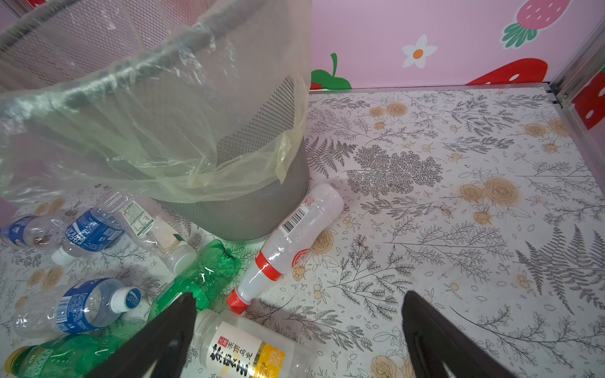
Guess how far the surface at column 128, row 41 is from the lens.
26.4 centimeters
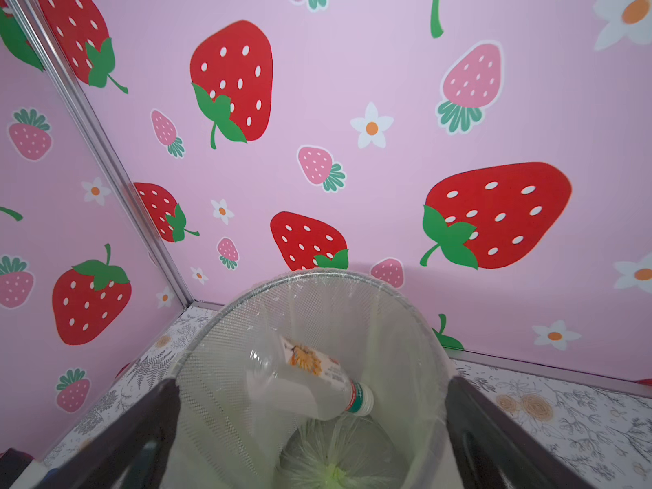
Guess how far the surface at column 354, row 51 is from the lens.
37.5 centimeters
